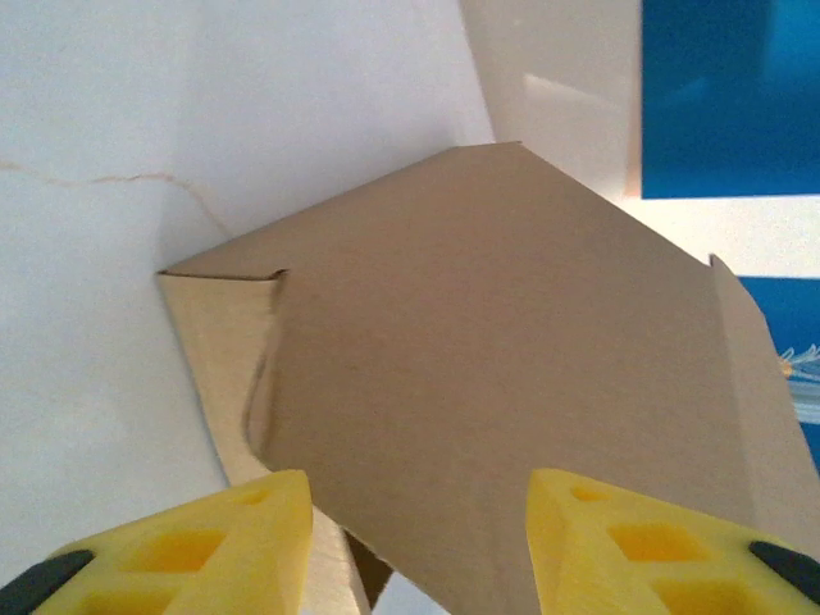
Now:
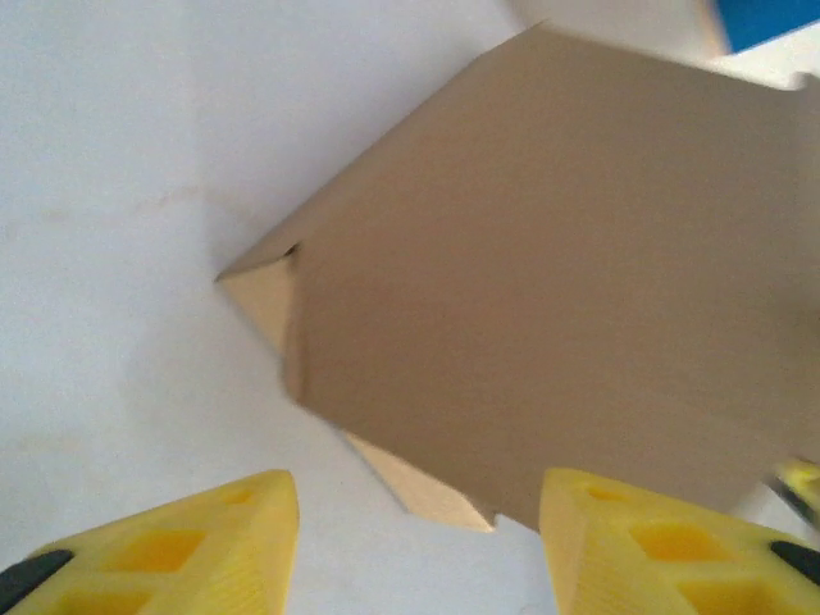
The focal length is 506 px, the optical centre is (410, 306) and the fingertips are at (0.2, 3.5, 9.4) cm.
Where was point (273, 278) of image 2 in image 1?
[244, 296]
